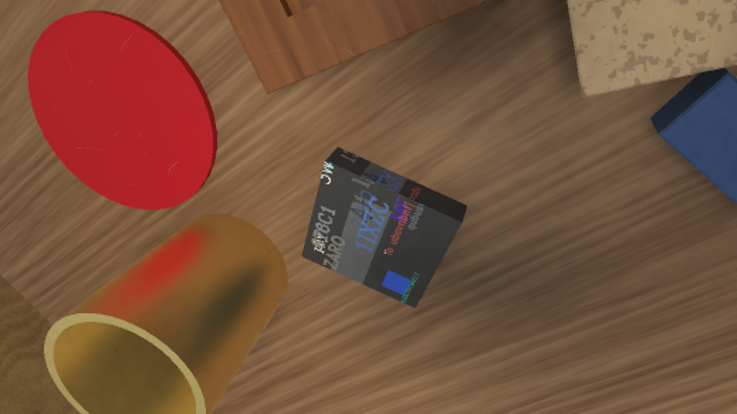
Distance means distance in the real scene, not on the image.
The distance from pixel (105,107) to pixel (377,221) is 14.3 centimetres.
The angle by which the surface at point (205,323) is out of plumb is 2 degrees.
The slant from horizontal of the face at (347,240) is 14 degrees.
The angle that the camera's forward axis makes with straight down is 31 degrees.
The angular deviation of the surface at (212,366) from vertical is 2 degrees.
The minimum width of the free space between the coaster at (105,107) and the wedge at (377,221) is 5.5 centimetres.
